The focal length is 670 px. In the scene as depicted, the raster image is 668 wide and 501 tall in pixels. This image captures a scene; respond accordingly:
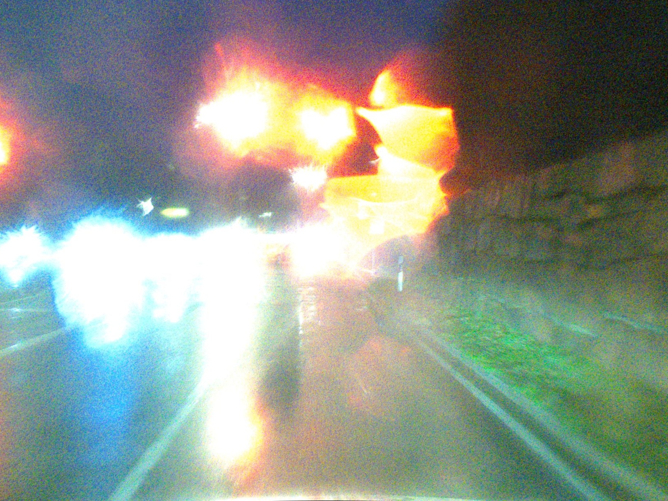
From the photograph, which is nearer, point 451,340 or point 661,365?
point 661,365

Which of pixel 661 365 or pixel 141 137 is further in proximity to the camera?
pixel 141 137

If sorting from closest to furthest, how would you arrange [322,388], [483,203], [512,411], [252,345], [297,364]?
[512,411] → [322,388] → [297,364] → [252,345] → [483,203]

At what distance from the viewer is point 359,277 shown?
2885 cm

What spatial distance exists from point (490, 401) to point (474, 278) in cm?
655

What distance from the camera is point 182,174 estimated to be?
37.7 metres

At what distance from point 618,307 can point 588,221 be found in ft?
4.95

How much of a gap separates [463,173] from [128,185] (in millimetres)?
18136

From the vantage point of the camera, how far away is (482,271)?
12.7 metres

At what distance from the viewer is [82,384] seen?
7140 millimetres

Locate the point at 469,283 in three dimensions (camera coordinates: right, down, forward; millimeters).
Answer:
(2670, 618, 13368)

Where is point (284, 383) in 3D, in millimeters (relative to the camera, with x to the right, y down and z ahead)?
(-541, 1368, 7304)

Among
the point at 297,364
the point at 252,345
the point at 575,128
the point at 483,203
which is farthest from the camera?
the point at 575,128

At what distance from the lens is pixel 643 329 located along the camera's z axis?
657cm

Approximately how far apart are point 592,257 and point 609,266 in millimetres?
338

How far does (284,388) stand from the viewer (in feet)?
23.1

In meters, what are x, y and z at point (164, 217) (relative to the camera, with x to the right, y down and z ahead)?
(-9.47, -1.77, 37.58)

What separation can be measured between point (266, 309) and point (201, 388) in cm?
784

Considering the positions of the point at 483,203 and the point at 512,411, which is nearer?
the point at 512,411

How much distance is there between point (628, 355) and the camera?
6.80 metres

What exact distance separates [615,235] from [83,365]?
6250 millimetres

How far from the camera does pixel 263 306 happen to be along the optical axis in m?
16.2

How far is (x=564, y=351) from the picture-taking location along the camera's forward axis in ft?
26.8
